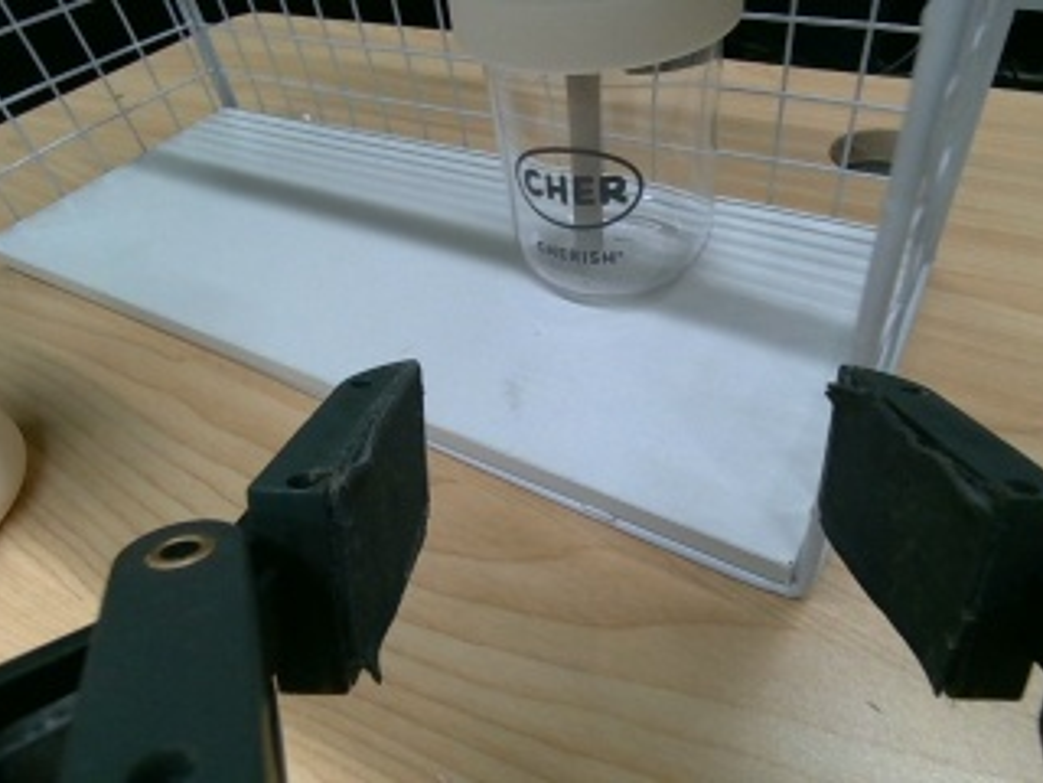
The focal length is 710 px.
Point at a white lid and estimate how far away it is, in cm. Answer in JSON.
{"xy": [558, 37], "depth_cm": 18.0}
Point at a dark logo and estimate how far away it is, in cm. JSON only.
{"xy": [578, 184], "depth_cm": 20.9}
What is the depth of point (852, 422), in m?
0.093
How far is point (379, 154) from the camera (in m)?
0.353
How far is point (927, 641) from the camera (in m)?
0.079
